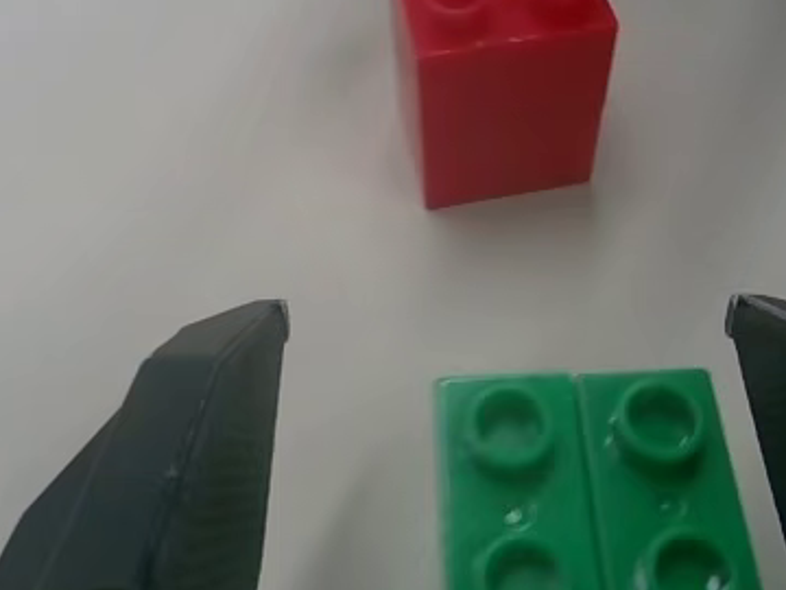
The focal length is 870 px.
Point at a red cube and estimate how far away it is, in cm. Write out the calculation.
Position in the image: (501, 73)
Opposite edges: (406, 65), (616, 34)
Size in pixels = √((616 - 406)² + (65 - 34)²) = 212 px
True size ≈ 3.2 cm
Depth = focal length · true size / size in pixels = 870 · 3.2 / 212 = 13.1 cm
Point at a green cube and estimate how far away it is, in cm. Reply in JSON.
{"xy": [610, 534], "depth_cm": 9.0}
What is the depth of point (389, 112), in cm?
16.5
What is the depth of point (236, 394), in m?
0.082
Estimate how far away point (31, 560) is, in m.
0.061
